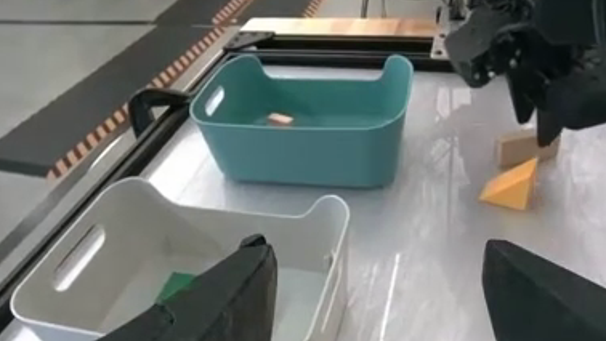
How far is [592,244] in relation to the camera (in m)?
0.429

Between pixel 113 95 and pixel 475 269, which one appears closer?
pixel 475 269

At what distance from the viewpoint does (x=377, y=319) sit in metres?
0.402

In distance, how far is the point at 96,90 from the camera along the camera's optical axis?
2879mm

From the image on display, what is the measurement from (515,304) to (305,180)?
1.420 feet

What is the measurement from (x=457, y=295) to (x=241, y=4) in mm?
3375

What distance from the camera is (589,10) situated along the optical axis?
310 mm

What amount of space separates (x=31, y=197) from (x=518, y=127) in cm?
213.4

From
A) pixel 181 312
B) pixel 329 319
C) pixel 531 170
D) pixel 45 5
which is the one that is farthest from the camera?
pixel 45 5

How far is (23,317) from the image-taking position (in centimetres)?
33.7

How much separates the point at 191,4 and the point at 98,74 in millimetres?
969

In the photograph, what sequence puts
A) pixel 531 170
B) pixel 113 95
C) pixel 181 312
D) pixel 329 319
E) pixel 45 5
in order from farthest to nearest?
pixel 45 5
pixel 113 95
pixel 531 170
pixel 329 319
pixel 181 312

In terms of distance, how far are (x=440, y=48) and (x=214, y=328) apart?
0.686 meters

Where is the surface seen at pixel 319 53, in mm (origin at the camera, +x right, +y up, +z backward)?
(26, 171, -760)

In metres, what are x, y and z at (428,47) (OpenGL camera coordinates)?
(0.180, 0.176, -0.730)

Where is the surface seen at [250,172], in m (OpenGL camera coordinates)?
(-0.052, -0.002, -0.531)

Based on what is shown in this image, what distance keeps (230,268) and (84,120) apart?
2.774m

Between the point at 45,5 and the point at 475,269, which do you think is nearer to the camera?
the point at 475,269

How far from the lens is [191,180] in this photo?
57.1cm

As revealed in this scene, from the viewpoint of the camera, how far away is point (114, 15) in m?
3.818

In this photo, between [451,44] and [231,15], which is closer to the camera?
[451,44]

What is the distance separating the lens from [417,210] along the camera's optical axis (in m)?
0.490

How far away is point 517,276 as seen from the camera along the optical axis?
0.288ft
